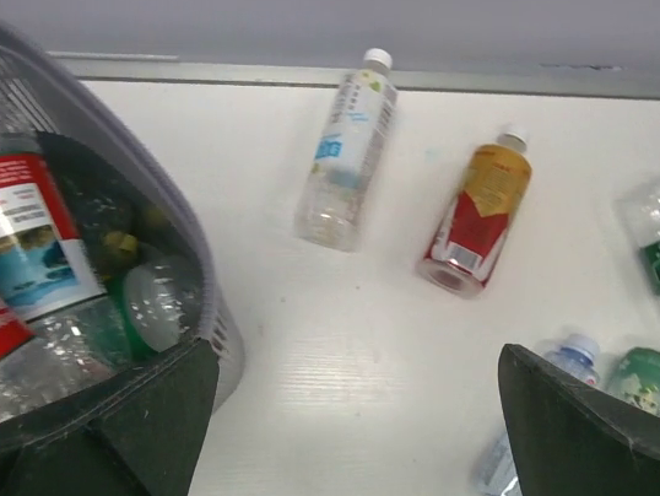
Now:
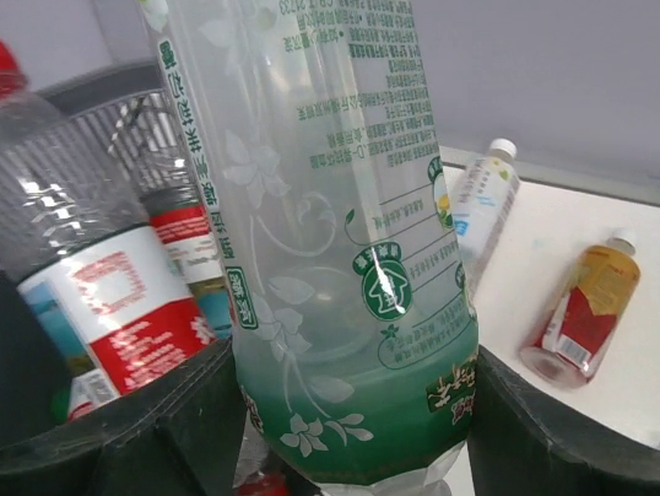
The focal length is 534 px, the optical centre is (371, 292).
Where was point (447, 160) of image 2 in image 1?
[318, 81]
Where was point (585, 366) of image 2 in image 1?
[477, 270]
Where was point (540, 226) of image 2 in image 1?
[430, 135]
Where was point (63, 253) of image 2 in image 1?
out of view
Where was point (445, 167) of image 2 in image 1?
[324, 89]
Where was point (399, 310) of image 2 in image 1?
moved
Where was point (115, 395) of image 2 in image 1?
out of view
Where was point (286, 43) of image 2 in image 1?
out of view
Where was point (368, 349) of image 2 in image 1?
moved
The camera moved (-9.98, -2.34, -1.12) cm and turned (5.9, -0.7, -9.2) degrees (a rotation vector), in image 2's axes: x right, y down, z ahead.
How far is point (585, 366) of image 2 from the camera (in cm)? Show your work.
In image 1: (477, 270)
Lens distortion: small
Corrected for the turn = (477, 270) rotated by (-5.9, 0.7, 9.2) degrees = (482, 343)
Shift in x = 482 − 585 = -103 px
Pixels from centre = 482 − 371 = 111 px
Depth = (focal length × move right − pixels from centre × move ahead) / shift = (534 × (-9.98) − 111 × (-1.12)) / (-103) = (-5329.32 − (-124.32)) / (-103) = -5205 / (-103) = 50.5 cm
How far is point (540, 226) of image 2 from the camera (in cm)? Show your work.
In image 1: (430, 135)
Lens distortion: small
Corrected for the turn = (430, 135) rotated by (-5.9, 0.7, 9.2) degrees = (455, 204)
Shift in x = 455 − 540 = -85 px
Pixels from centre = 455 − 371 = 84 px
Depth = (focal length × move right − pixels from centre × move ahead) / shift = (534 × (-9.98) − 84 × (-1.12)) / (-85) = (-5329.32 − (-94.08)) / (-85) = -5235.24 / (-85) = 61.6 cm
